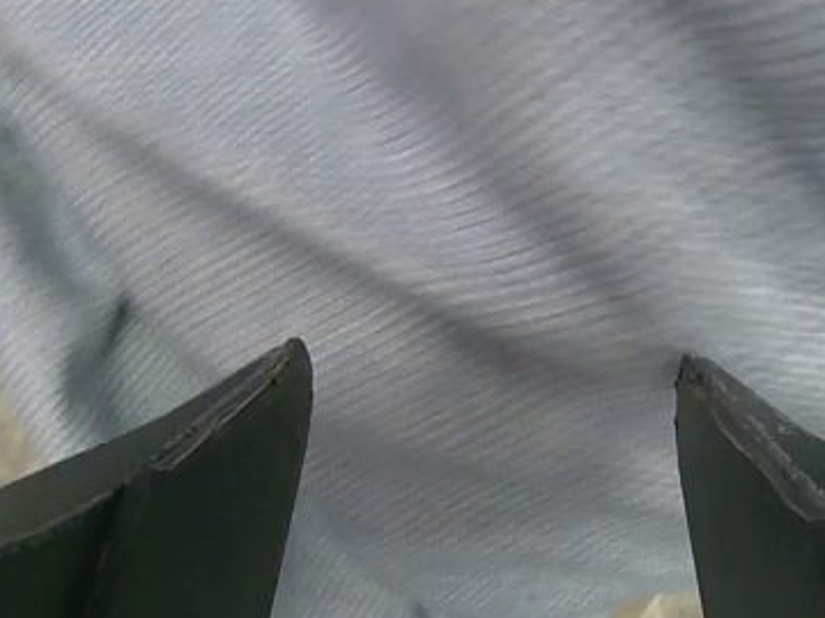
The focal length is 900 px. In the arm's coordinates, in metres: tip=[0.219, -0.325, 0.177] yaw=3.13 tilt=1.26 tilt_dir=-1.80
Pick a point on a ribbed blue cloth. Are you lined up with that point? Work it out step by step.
Ribbed blue cloth: pixel (577, 122)
Where the gripper would land if lowered straight down: (223, 455)
Gap right in the image ≈ -0.001 m
Gap up in the image ≈ 0.035 m
Image right, in the arm's axes = (cos(yaw), sin(yaw)) = (cos(3.13), sin(3.13)) = (-1.000, 0.012)
Image up, in the arm's axes = (-sin(yaw), cos(yaw)) = (-0.012, -1.000)
Move = gap right × image right + gap up × image up = -0.001 × (-1.000, 0.012) + 0.035 × (-0.012, -1.000) = (0.001, -0.035) m
New position = tip + move = (0.219, -0.325) + (0.001, -0.035) = (0.220, -0.360) m
Length of the move = √(0.001² + (-0.035)²) = 0.035 m
Lined up (within 0.02 m)? 0.035 ≥ 0.02, so no
